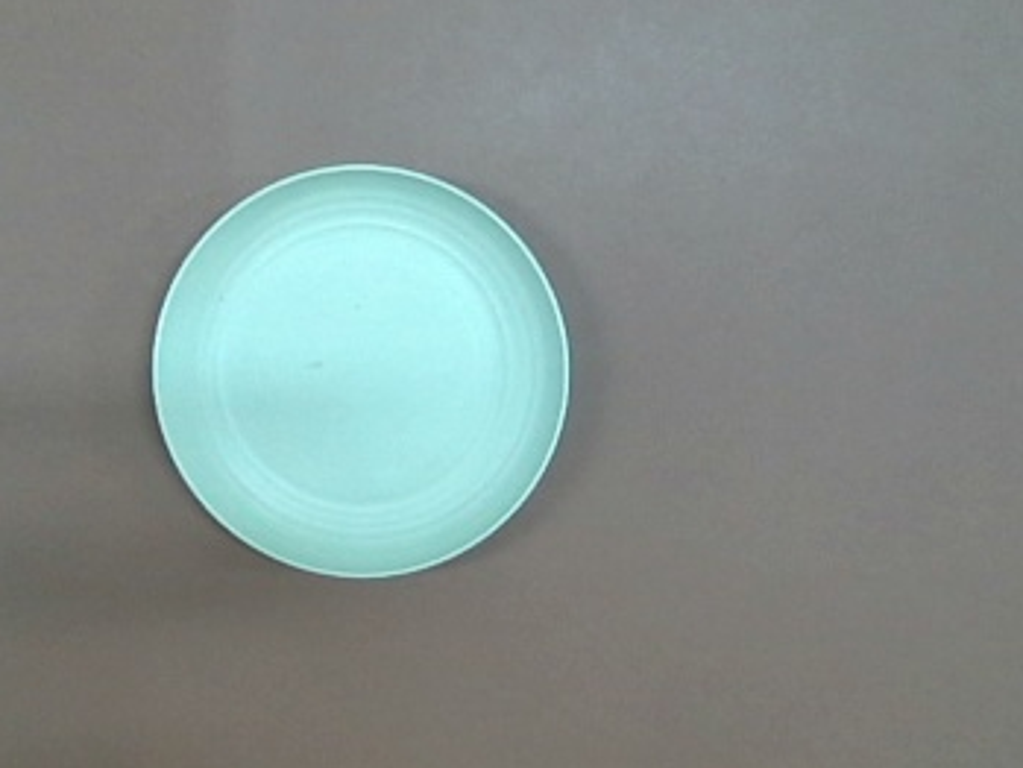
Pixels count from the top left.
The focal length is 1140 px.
Width of the green plate near (x=362, y=332) please. Tell me briefly.
Maybe 0.225 m.
What depth does the camera see the green plate near (x=362, y=332) at? Tell me briefly.
0.626 m, roughly.
